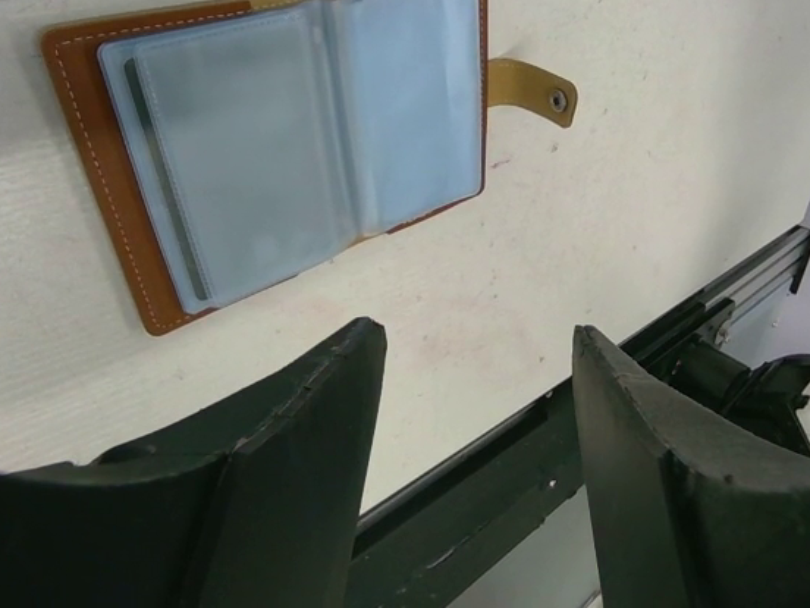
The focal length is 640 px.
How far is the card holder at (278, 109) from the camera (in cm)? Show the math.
Real size ≈ 15.1 cm
Opposite edges: (93, 186), (484, 38)
Apparent size = √((484 - 93)² + (186 - 38)²) = 418 px
Distance = focal length · real size / apparent size = 640 · 15.1 / 418 = 23.1 cm
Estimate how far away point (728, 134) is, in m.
0.495
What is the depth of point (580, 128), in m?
0.354
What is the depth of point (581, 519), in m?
0.631
